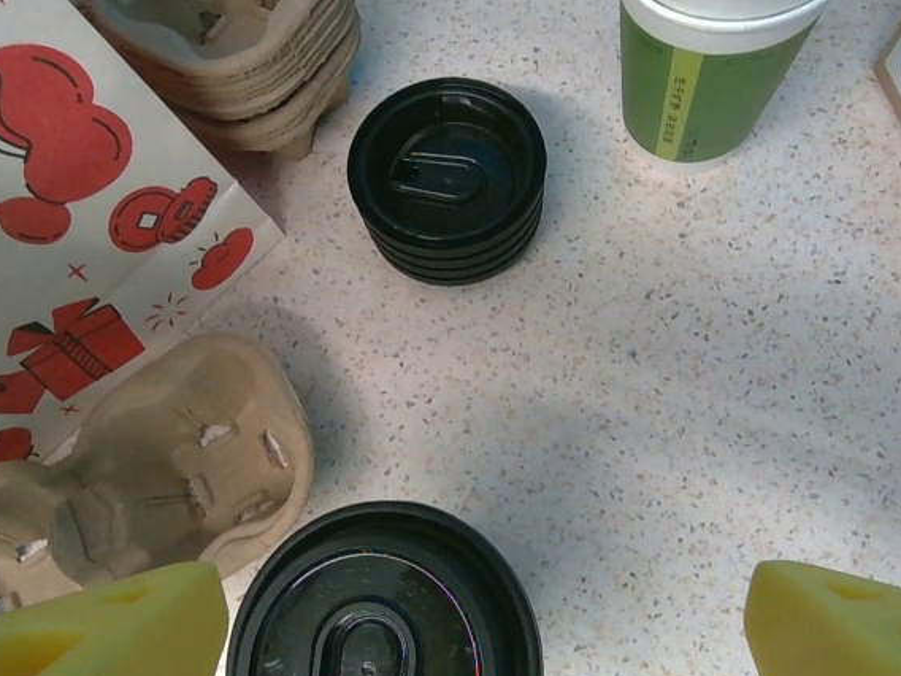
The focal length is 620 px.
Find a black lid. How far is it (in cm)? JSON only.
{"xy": [449, 153], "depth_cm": 29.8}
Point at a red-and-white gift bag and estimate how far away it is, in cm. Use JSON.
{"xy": [108, 227], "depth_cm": 26.0}
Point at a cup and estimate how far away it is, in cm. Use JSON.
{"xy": [700, 76], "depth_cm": 24.4}
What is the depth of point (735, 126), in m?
0.281
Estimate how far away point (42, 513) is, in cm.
30.0
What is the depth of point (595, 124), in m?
0.338
